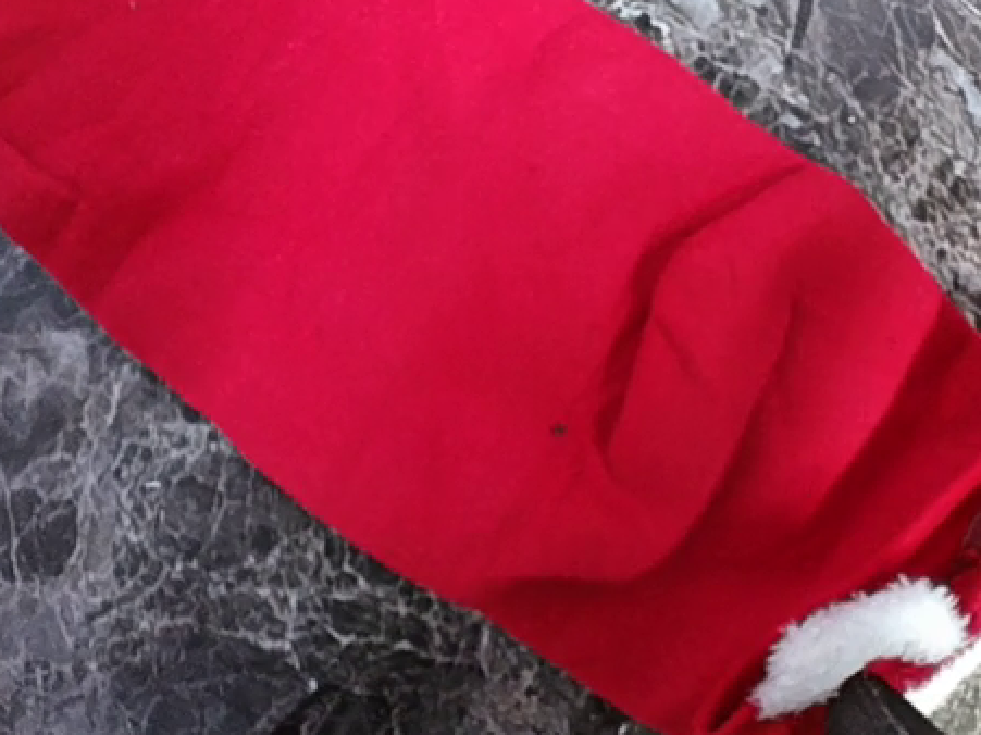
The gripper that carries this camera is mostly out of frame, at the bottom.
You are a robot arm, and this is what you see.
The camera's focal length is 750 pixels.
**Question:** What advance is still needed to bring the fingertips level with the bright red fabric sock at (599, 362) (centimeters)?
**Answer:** The bright red fabric sock at (599, 362) is 2.4 centimeters ahead.

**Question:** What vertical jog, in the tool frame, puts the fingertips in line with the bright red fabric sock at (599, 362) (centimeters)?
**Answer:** For the arm to point straight at the bright red fabric sock at (599, 362), its up/down shift in the gripper frame is 4.1 centimeters up.

